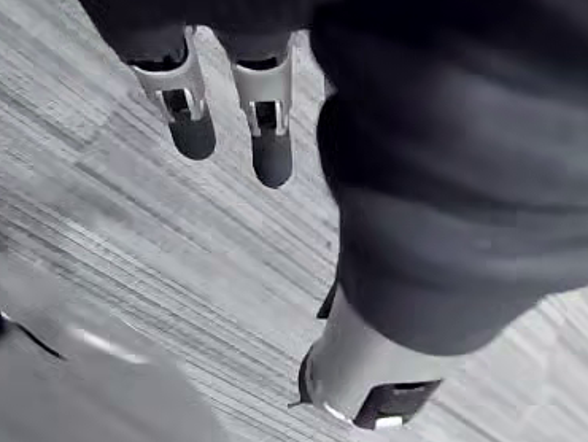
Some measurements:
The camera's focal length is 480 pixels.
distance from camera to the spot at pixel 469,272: 7.9 centimeters.
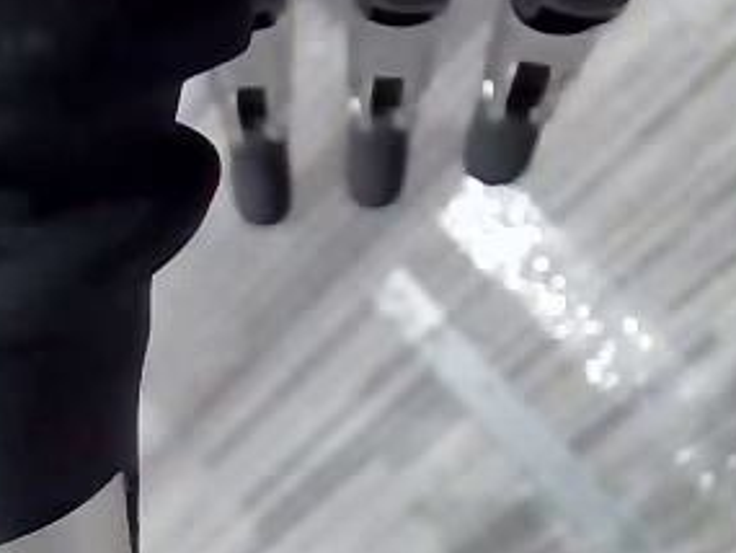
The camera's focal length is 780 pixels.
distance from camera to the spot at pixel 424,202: 60.3 centimeters.
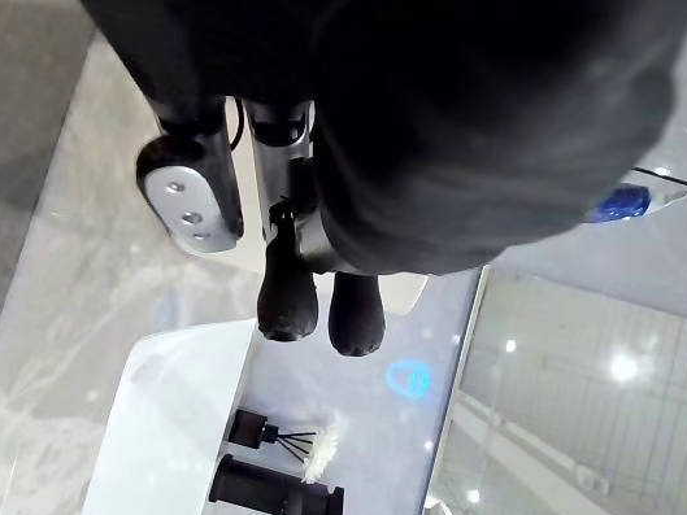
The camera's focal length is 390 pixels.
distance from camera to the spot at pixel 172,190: 8.8 centimeters.
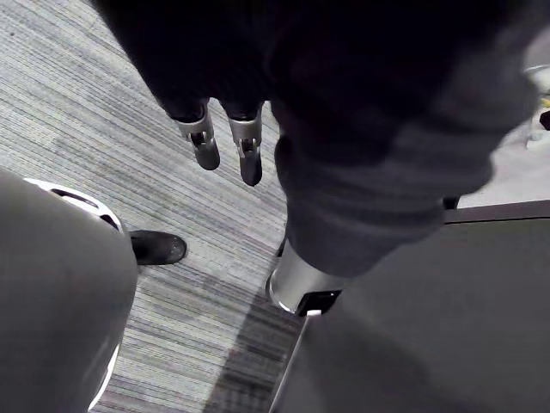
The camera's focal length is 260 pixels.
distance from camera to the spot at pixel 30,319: 11.8 centimeters.
